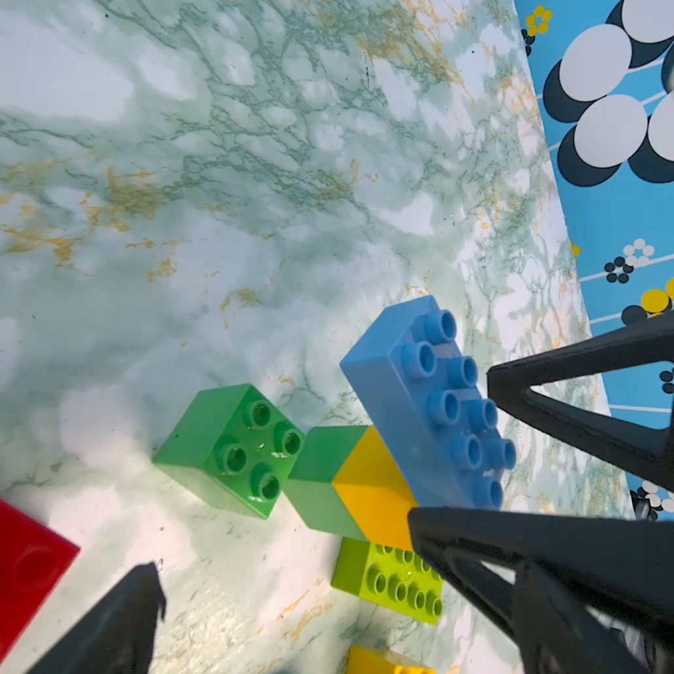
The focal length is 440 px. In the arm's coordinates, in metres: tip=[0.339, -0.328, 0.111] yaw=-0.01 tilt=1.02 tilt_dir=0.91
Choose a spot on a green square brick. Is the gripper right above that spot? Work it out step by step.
Green square brick: at (232, 450)
Spot straight below the gripper: (149, 542)
Error right in the image ~ 0.007 m
Error up in the image ~ 0.029 m
Image right, in the arm's axes = (cos(yaw), sin(yaw)) = (cos(-0.01), sin(-0.01)) = (1.000, -0.010)
Image up, in the arm's axes = (-sin(yaw), cos(yaw)) = (0.010, 1.000)
Move = error right * image right + error up * image up = 0.007 * (1.000, -0.010) + 0.029 * (0.010, 1.000) = (0.007, 0.029) m
New position = tip + move = (0.339, -0.328) + (0.007, 0.029) = (0.346, -0.299) m
Length of the move = sqrt(0.007**2 + 0.029**2) = 0.030 m
Lined up (within 0.02 m)? 0.030 >= 0.02, so no
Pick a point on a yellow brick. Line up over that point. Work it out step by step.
Yellow brick: at (374, 494)
Spot straight below the gripper: (149, 542)
Error right in the image ~ 0.054 m
Error up in the image ~ 0.016 m
Image right, in the arm's axes = (cos(yaw), sin(yaw)) = (cos(-0.01), sin(-0.01)) = (1.000, -0.010)
Image up, in the arm's axes = (-sin(yaw), cos(yaw)) = (0.010, 1.000)
Move = error right * image right + error up * image up = 0.054 * (1.000, -0.010) + 0.016 * (0.010, 1.000) = (0.054, 0.015) m
New position = tip + move = (0.339, -0.328) + (0.054, 0.015) = (0.393, -0.313) m
Length of the move = sqrt(0.054**2 + 0.015**2) = 0.056 m
Lined up before moving (within 0.02 m)? 0.056 >= 0.02, so no
